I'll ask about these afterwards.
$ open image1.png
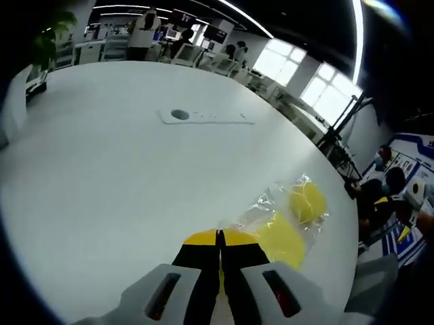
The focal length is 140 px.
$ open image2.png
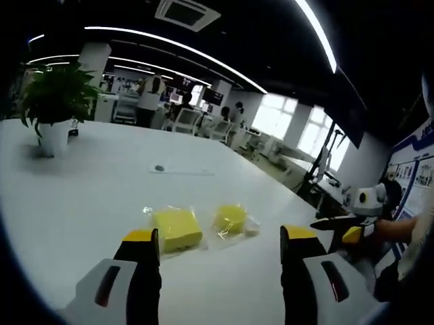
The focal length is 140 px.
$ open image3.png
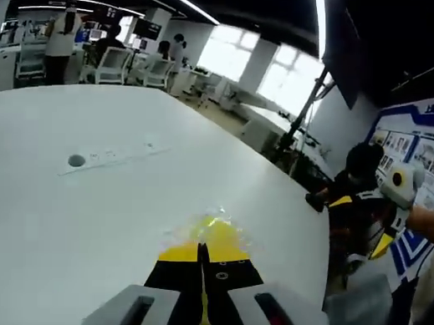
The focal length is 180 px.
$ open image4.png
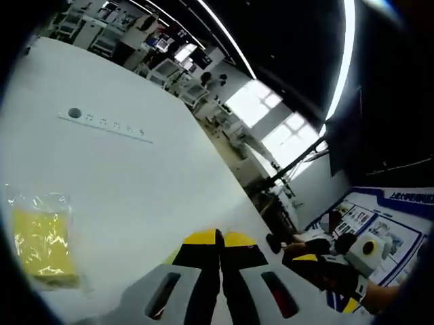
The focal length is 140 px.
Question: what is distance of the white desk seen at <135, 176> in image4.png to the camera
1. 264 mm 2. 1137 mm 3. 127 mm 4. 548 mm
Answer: 1

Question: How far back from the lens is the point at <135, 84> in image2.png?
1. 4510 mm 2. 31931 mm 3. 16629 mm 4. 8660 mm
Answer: 1

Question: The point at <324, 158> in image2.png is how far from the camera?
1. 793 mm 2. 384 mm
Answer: 1

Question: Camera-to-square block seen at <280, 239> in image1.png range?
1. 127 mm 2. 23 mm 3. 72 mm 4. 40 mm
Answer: 1

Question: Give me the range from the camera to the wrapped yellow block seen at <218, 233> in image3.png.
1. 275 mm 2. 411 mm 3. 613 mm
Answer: 1

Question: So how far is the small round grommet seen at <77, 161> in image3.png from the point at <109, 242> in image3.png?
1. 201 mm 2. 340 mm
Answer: 1

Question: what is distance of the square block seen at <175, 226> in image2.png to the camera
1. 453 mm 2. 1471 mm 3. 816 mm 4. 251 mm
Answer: 4

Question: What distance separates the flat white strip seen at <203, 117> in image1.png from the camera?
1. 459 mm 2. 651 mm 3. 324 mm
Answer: 3

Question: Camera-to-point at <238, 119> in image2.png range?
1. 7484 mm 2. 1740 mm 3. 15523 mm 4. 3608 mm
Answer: 4

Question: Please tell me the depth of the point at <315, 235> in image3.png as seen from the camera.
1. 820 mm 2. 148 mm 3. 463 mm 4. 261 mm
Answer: 3

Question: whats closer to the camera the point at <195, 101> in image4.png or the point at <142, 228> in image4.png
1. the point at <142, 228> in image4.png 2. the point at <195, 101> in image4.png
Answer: 1

